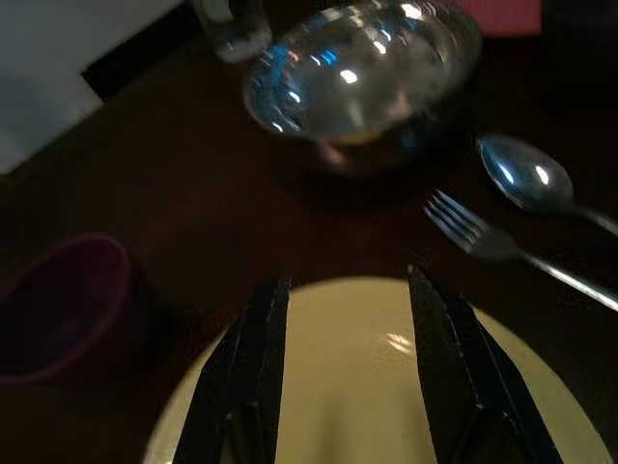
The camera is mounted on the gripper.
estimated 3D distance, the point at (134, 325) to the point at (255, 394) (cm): 18.9
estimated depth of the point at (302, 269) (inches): 10.6
